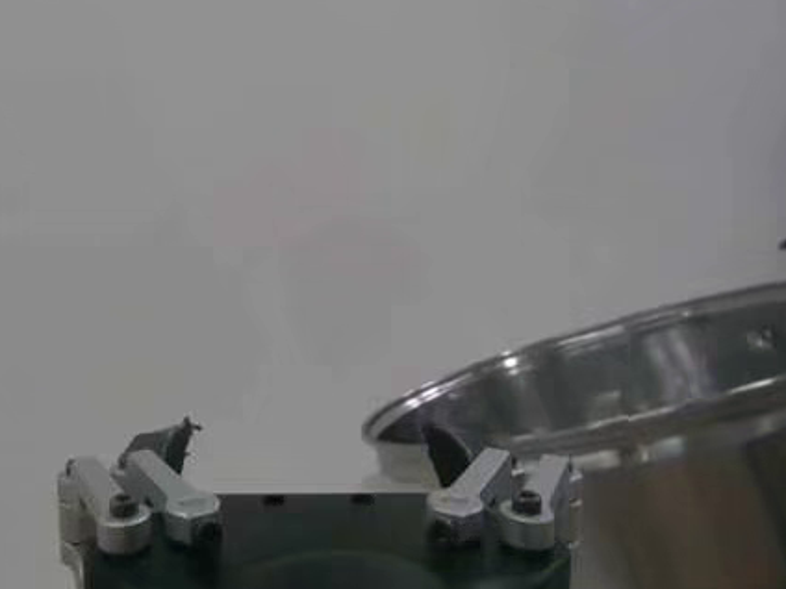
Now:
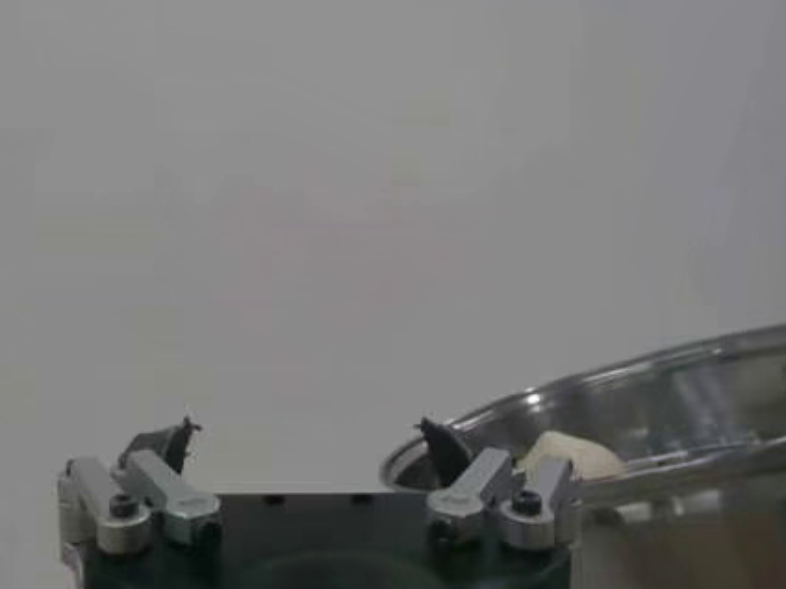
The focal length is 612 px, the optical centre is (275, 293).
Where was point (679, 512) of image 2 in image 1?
[644, 458]
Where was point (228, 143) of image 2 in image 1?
[210, 110]
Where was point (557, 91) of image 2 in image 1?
[537, 59]
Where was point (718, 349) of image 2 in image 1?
[687, 312]
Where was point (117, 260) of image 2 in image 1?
[99, 228]
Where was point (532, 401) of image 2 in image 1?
[510, 364]
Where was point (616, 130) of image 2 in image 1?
[595, 98]
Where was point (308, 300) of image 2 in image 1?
[291, 268]
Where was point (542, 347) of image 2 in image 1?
[519, 312]
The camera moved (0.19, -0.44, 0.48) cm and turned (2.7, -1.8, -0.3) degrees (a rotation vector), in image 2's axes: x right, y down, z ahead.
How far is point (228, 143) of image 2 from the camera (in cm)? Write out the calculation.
Same point in image 1: (210, 110)
Lens distortion: small
With the camera's turn undone = (210, 110) rotated by (-2.7, 1.8, 0.3) degrees = (231, 141)
Parallax in x = 231 - 228 = 3 px, too small to triangulate
Depth ≈ 68.3 cm
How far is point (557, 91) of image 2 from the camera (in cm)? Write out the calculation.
Same point in image 1: (537, 59)
Lens distortion: small
With the camera's turn undone = (537, 59) rotated by (-2.7, 1.8, 0.3) degrees = (557, 90)
Parallax in y = 90 - 91 = -1 px, too small to triangulate
Depth ≈ 73.2 cm
